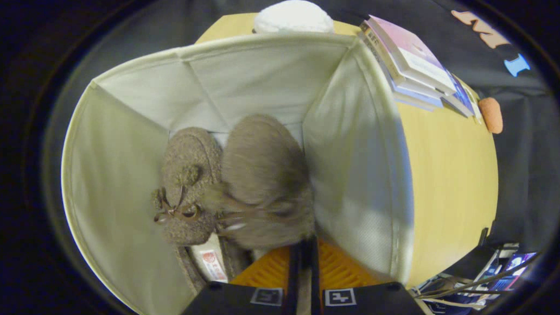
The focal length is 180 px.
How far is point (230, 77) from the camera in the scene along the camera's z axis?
0.362 ft

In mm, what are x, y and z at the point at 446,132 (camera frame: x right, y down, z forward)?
(380, -86, 278)

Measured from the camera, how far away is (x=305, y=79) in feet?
0.381

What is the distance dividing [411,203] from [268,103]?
0.139 meters

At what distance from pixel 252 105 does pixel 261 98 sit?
14 millimetres

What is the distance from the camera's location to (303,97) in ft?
0.472

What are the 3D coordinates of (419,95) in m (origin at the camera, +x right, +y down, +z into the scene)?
(0.259, -0.151, 0.249)

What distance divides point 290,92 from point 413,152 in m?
0.270

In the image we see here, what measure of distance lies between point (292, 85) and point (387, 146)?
90mm

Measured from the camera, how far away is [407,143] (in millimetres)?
272

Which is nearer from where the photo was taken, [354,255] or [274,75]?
[354,255]

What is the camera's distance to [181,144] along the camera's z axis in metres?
0.177

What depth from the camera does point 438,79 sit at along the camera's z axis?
7.74 inches

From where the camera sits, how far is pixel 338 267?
3.11 inches

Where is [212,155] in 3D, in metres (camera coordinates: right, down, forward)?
(-0.071, -0.004, 0.178)

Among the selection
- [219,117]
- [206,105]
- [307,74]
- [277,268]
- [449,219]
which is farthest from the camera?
[449,219]

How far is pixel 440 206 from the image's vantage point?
0.781ft

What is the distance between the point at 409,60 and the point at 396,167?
287 millimetres

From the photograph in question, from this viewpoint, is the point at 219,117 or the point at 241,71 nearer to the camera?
the point at 241,71

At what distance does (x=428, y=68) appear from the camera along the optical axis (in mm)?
199

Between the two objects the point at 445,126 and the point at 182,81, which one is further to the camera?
the point at 445,126

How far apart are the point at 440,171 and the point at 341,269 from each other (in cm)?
34.6

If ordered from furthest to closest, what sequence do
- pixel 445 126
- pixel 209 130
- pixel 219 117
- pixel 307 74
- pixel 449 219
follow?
pixel 445 126 → pixel 449 219 → pixel 209 130 → pixel 219 117 → pixel 307 74
